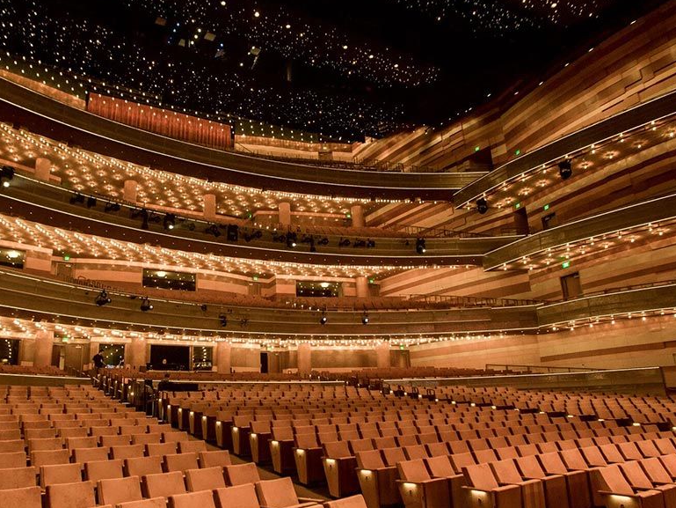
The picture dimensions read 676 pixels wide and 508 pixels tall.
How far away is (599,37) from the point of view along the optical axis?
1943cm

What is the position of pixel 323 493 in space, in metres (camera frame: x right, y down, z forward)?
(-0.18, 2.52, 5.39)

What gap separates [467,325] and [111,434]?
17.1m

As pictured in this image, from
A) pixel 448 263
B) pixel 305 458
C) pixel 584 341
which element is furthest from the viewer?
pixel 448 263

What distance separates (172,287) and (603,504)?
67.5ft

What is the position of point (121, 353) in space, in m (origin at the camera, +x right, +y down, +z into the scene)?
(-9.24, 4.25, 20.74)

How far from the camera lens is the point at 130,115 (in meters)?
22.0

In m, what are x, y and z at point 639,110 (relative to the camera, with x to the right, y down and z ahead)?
(8.63, -4.16, 16.14)

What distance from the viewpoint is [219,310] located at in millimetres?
18502

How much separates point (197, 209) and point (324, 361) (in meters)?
9.74

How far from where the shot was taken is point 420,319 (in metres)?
21.1

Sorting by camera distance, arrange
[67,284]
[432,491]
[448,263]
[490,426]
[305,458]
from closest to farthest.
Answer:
[432,491] < [305,458] < [490,426] < [67,284] < [448,263]

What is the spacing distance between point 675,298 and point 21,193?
1878 centimetres

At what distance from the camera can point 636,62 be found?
1886 centimetres

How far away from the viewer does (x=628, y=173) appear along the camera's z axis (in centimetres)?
1882

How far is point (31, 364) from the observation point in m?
18.2

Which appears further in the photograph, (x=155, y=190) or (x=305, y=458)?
(x=155, y=190)

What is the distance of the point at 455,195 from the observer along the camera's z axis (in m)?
22.9

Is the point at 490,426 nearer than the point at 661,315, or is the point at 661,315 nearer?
the point at 490,426

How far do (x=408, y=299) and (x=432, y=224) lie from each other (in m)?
5.11

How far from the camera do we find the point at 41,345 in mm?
16828

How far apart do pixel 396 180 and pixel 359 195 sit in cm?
182
